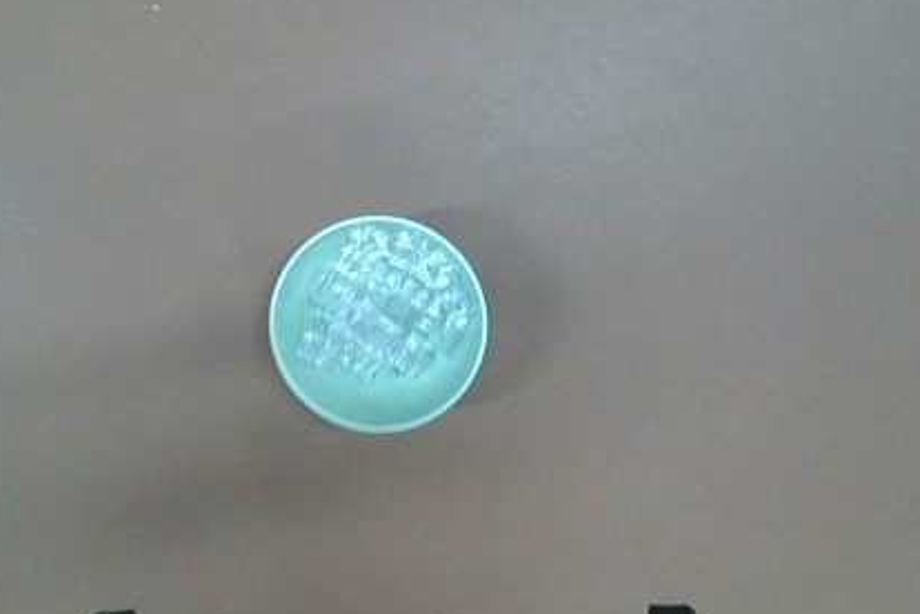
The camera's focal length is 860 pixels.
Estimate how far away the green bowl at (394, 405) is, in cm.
53.9
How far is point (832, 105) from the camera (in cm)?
55.0
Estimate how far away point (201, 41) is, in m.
0.554
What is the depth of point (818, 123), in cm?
55.2
